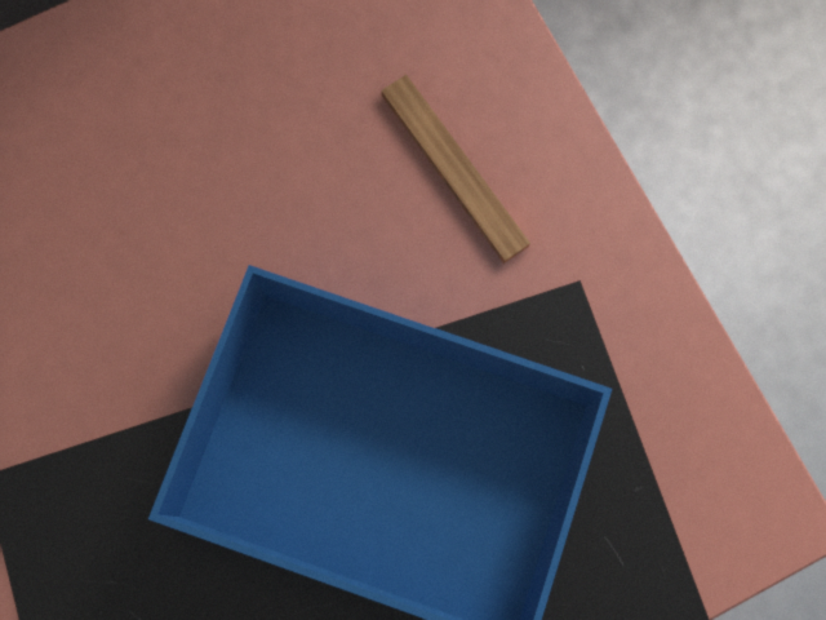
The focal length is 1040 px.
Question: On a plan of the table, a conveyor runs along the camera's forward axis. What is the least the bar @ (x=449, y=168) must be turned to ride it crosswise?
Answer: 56°

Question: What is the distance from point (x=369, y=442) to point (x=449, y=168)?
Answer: 21 centimetres

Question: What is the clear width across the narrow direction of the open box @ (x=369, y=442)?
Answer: 17 centimetres

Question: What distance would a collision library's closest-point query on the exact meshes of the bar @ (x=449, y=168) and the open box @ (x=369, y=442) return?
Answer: 8 centimetres

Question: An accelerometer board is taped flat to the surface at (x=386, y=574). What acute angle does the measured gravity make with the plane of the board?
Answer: 90°

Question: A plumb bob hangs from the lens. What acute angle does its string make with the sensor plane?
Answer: 77°

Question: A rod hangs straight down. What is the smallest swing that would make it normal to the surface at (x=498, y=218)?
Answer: 0°

